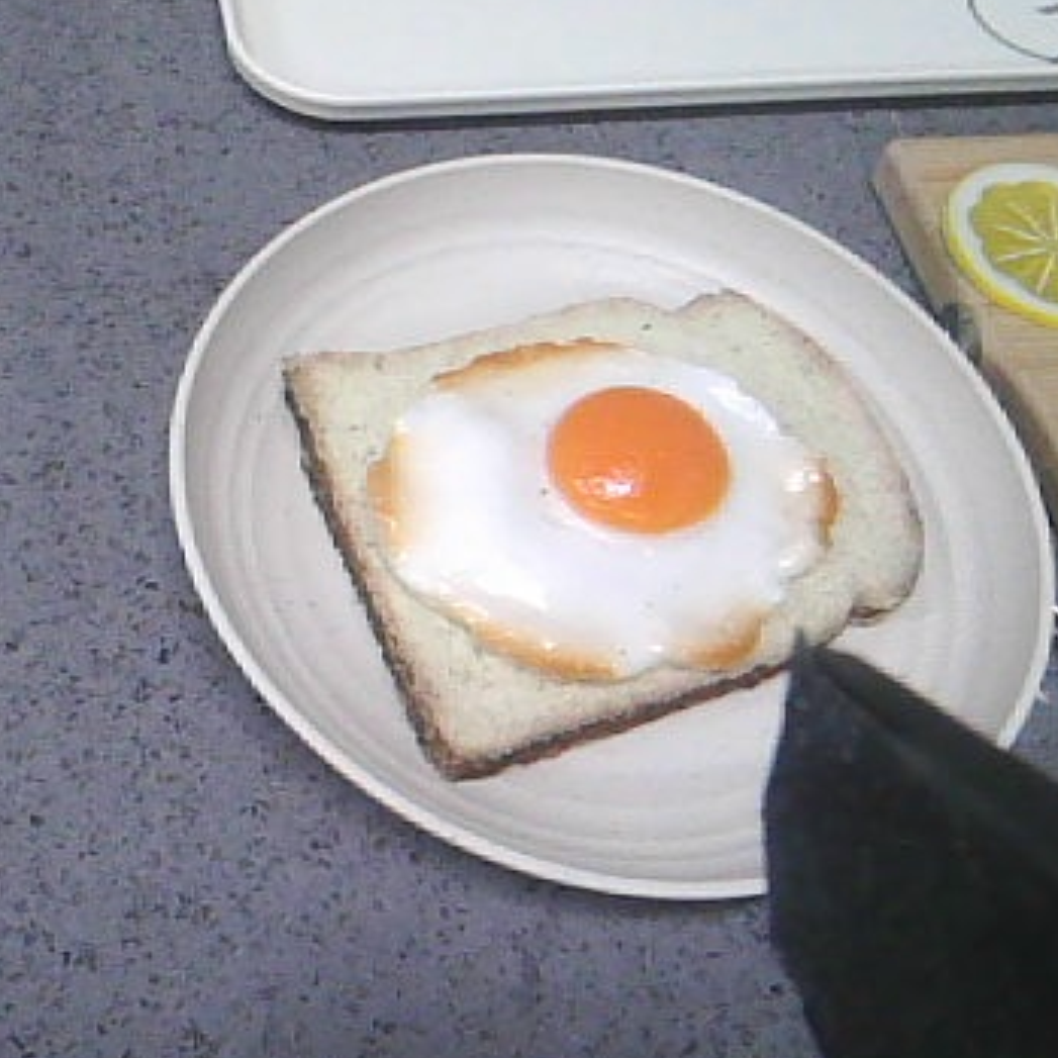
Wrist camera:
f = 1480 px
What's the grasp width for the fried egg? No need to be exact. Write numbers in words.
nine centimetres
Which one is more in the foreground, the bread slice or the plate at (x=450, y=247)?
the bread slice
